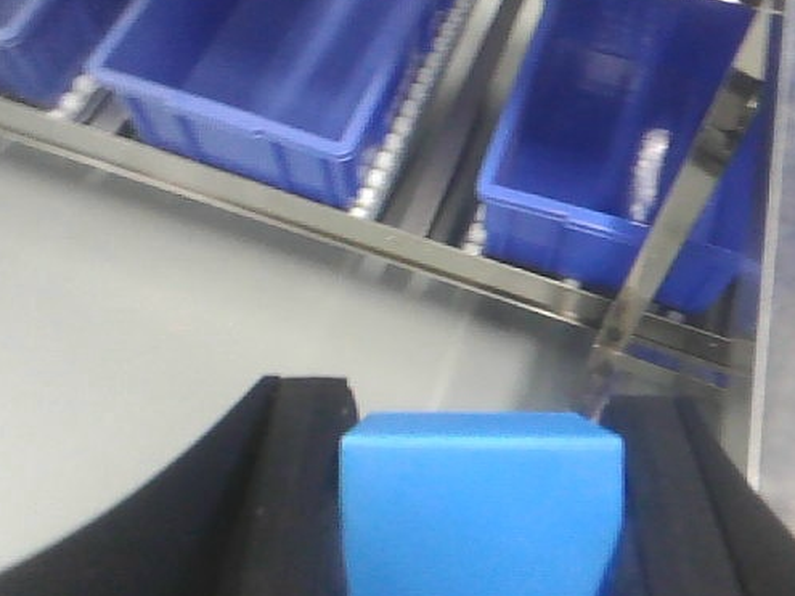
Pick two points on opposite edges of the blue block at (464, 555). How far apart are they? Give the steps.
Physical size ≈ 3.2 cm
Endpoints: (346, 555), (612, 555)
Size in pixels = 612 - 346 = 266 px
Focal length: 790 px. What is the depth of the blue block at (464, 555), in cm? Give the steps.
Distance = focal length × physical size / size in pixels = 790 × 3.2 / 266 = 9.5 cm
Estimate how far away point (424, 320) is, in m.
1.169
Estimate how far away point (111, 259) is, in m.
1.182
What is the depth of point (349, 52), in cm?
117.5
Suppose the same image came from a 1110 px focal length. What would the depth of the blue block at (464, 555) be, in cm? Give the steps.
Distance = focal length × physical size / size in pixels = 1110 × 3.2 / 266 = 13.4 cm
